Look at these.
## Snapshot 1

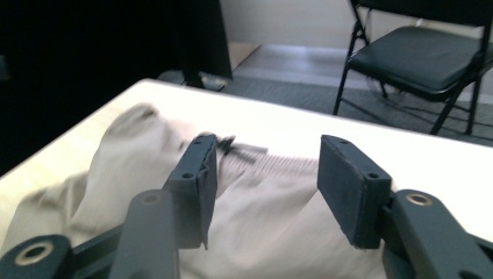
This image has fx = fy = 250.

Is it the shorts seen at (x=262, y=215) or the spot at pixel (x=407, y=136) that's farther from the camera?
spot at pixel (x=407, y=136)
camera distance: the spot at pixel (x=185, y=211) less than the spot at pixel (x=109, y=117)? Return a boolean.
true
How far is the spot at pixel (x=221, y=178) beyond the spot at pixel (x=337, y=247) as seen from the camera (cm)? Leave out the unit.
13.2
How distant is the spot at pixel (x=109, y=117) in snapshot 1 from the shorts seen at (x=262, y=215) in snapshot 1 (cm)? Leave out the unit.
46.6
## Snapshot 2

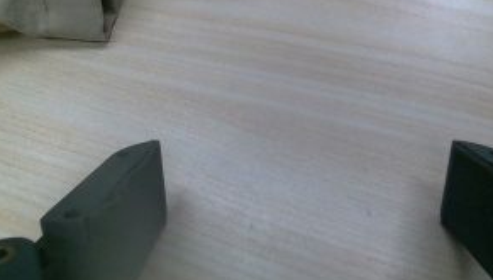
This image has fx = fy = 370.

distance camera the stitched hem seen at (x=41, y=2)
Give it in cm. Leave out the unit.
15.9
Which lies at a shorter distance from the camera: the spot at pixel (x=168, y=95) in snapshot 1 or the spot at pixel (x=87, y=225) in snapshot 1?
spot at pixel (x=87, y=225) in snapshot 1
